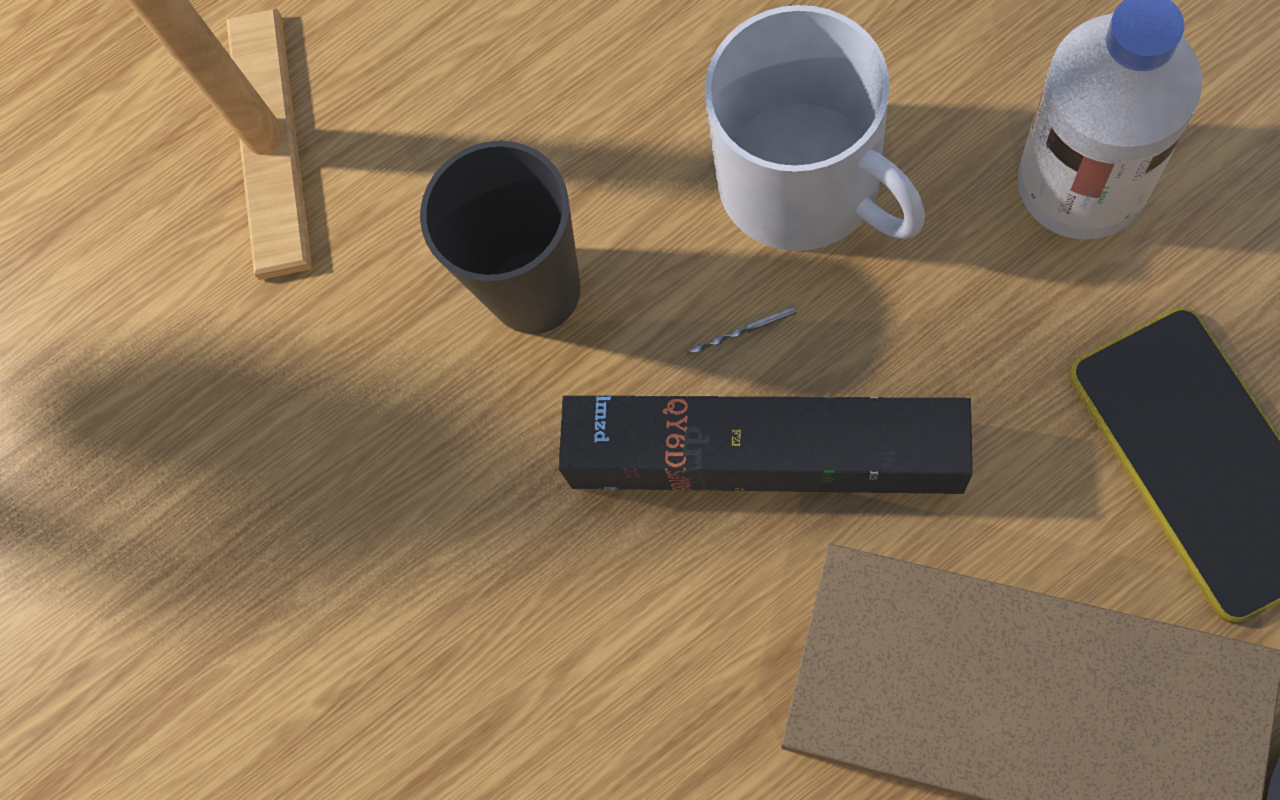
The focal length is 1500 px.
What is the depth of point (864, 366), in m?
0.770
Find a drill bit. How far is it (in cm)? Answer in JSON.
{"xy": [745, 329], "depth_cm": 77.9}
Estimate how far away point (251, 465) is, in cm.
79.2
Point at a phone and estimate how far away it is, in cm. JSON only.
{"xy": [1194, 454], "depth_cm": 73.1}
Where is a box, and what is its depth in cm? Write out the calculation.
Position in the image: (767, 443)
Endpoints: (560, 443), (971, 445)
Apparent span = √((971 - 560)² + (445 - 443)²) = 411 px
True span ≈ 19.7 cm
Distance from the camera = focal length × true span / apparent span = 1500 × 19.7 / 411 = 71.9 cm
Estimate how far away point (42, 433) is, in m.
0.810
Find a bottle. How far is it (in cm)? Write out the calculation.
Position in the image: (1109, 119)
Endpoints: (1045, 83), (1175, 147)
Apparent span = √((1175 - 1045)² + (147 - 83)²) = 145 px
True span ≈ 6.6 cm
Distance from the camera = focal length × true span / apparent span = 1500 × 6.6 / 145 = 68.3 cm
